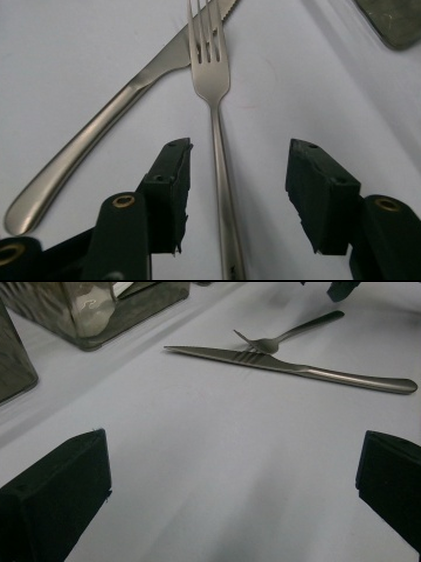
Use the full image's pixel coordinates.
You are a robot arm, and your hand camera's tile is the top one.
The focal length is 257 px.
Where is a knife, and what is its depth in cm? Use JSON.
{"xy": [111, 121], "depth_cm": 15.2}
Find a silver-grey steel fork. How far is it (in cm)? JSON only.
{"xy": [212, 86], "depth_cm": 15.9}
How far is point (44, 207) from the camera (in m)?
0.141
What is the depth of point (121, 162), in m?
0.149
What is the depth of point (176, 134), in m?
0.152
